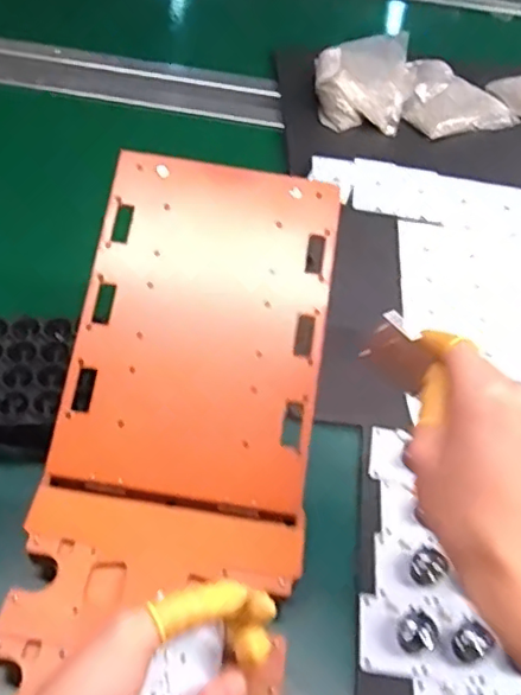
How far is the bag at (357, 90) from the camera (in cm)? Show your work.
Edges: (387, 35), (387, 136)
Actual size: about 12.9 cm
Size in the image = 136 - 35 = 101 px
Focal length: about 670 px
Distance = focal length * actual size / size in the image = 670 * 12.9 / 101 = 85.6 cm
